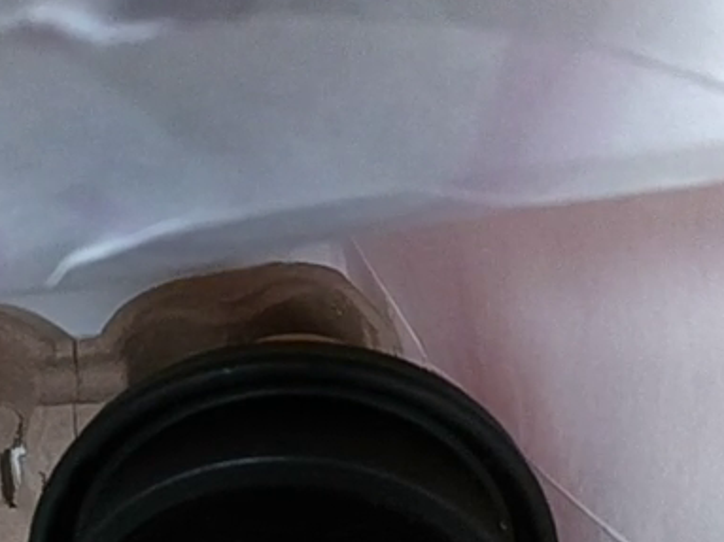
Range to the point at [193, 516]? Reply in plain English.
The depth is 6.7 cm.
Depth estimate for the point at [339, 522], please. Reply in plain English.
The camera is 7.0 cm from the point at [339, 522].
Say the depth of the point at [327, 439]. Reply in plain English.
Roughly 7.3 cm from the viewpoint.
Looking at this photo, what's the depth of the point at [382, 501]? Reply in plain English.
Looks like 7.0 cm.
Quick one: depth of the point at [125, 437]? Reply in plain English.
Roughly 7.8 cm from the viewpoint.
At what distance from the camera does the point at [133, 525] appear? Reply in plain English.
The camera is 6.6 cm from the point at [133, 525].
